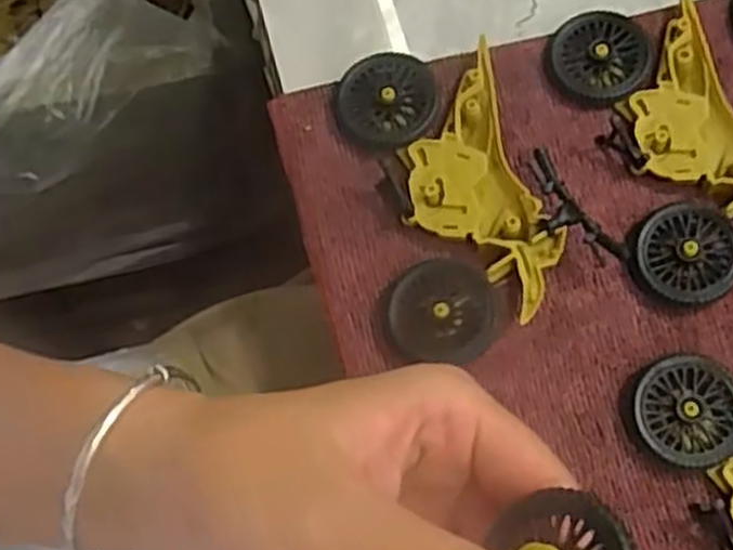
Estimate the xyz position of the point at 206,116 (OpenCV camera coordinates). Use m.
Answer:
(-0.090, -0.089, 0.502)

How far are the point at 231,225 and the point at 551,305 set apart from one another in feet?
1.146

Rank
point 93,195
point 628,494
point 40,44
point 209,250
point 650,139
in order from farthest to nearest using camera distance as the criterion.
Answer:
point 209,250 → point 93,195 → point 40,44 → point 650,139 → point 628,494

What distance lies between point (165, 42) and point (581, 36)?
23.7 centimetres

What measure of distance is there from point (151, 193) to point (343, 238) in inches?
11.27

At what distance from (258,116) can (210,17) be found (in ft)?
0.200

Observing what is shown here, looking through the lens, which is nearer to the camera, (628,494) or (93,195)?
(628,494)

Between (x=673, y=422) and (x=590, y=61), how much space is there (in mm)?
136

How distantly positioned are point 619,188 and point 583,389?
0.253 feet

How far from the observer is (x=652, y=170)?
0.309m

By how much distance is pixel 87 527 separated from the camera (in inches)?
9.19

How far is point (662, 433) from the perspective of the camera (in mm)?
277

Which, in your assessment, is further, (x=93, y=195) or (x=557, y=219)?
(x=93, y=195)

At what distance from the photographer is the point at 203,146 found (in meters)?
0.530

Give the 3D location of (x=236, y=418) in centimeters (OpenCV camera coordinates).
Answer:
(-3.2, 3.6, 21.4)

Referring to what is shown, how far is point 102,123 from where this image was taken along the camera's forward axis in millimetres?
471

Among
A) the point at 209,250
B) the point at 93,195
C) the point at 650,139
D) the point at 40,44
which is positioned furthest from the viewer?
the point at 209,250

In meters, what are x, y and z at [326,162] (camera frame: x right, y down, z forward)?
(-0.014, -0.040, 0.317)

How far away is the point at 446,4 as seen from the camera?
344mm

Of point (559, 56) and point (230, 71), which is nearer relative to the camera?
point (559, 56)

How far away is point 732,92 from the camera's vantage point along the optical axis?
1.066ft

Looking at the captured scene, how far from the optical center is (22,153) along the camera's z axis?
48.0cm

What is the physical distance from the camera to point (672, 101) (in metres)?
0.316
